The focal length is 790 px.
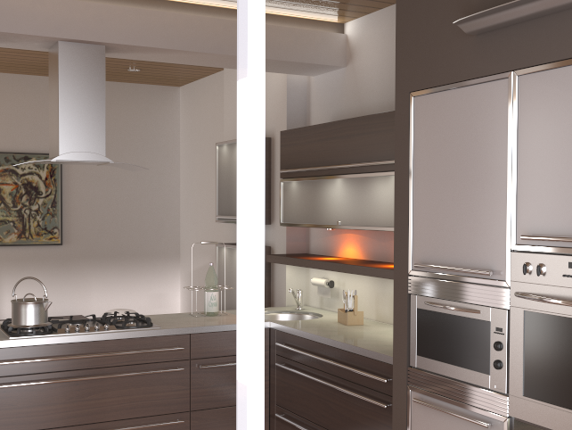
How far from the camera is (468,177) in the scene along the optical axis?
3010 mm

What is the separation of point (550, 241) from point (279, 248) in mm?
2895

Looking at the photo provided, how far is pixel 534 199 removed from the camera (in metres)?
2.71

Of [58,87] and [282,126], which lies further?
[282,126]

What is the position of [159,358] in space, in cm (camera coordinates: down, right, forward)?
(77, -69, 425)

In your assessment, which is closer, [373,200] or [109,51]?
[373,200]

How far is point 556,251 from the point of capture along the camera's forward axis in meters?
2.61

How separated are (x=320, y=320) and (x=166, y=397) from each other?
3.25 ft

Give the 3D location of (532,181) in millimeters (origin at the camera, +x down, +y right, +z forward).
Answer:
(-114, 846, 2719)

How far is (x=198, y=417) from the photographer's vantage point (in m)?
4.36

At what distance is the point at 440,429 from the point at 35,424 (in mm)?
2057

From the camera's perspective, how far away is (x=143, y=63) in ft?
20.6

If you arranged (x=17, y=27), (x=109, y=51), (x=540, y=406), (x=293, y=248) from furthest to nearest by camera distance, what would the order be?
1. (x=293, y=248)
2. (x=109, y=51)
3. (x=17, y=27)
4. (x=540, y=406)

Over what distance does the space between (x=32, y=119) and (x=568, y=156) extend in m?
5.33

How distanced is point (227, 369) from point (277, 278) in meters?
1.07

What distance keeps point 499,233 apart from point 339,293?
7.14ft

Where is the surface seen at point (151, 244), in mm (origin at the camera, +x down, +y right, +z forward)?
(279, -1259, 7361)

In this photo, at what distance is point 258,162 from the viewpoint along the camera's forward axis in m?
0.81

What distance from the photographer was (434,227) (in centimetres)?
319

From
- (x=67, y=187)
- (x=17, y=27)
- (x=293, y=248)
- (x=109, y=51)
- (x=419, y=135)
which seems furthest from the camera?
(x=67, y=187)

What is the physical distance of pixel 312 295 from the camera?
17.3ft

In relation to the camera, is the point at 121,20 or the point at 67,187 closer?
the point at 121,20

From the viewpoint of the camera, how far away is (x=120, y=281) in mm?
7228
